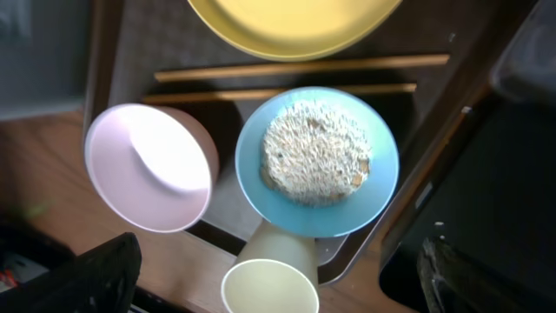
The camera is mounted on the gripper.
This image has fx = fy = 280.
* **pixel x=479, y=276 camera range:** 3 in
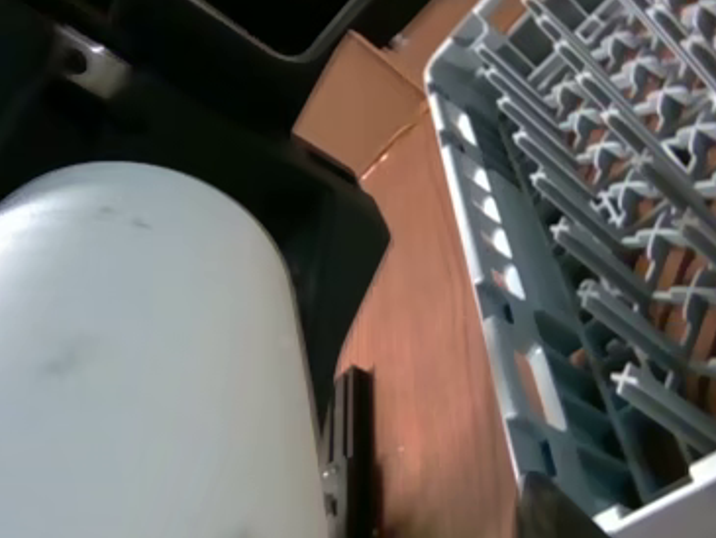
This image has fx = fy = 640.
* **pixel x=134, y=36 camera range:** 5 in
